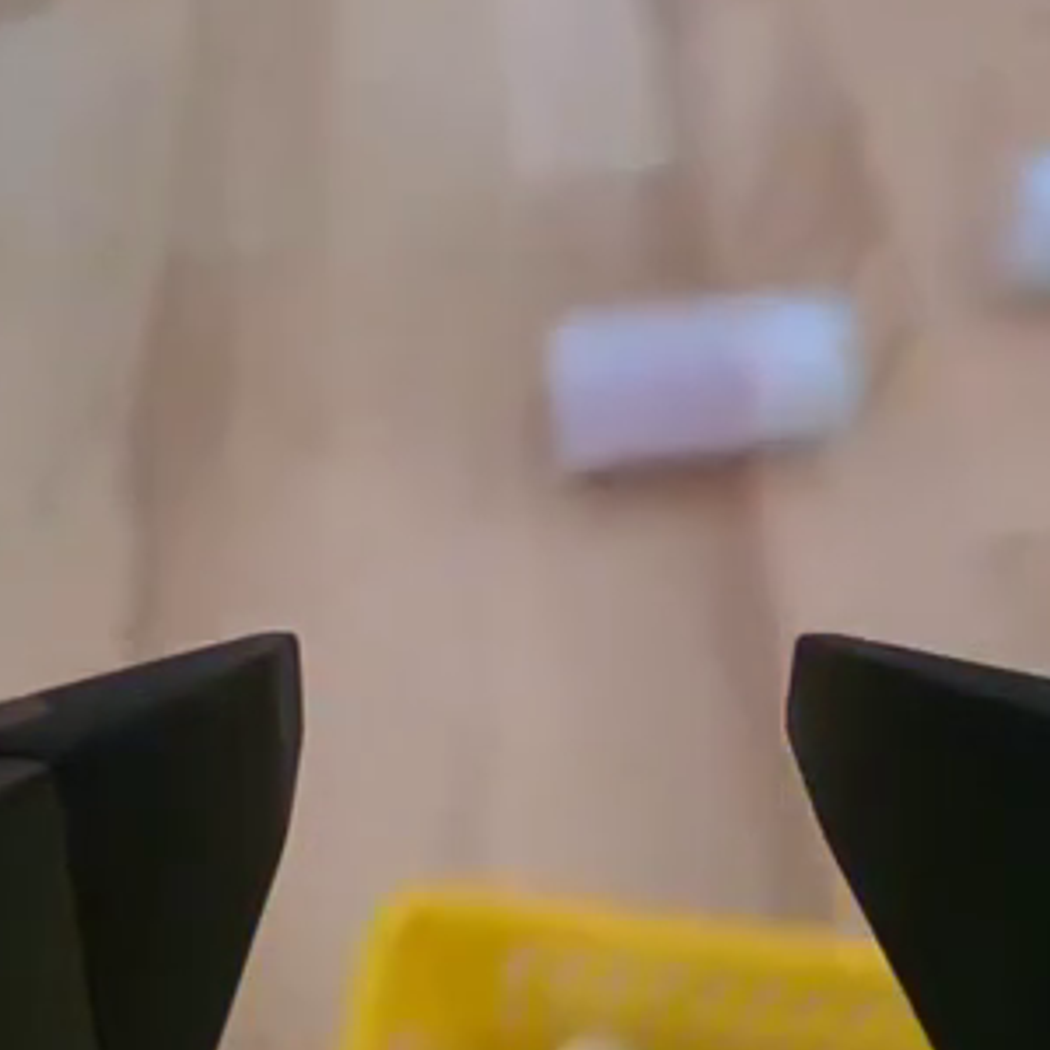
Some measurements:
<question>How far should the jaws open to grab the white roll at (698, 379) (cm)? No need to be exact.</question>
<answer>3 centimeters</answer>
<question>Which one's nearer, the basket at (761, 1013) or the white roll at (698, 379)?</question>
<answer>the basket</answer>
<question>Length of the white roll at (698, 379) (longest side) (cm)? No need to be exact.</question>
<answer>6 centimeters</answer>
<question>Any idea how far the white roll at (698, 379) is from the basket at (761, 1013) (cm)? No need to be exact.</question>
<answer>12 centimeters</answer>
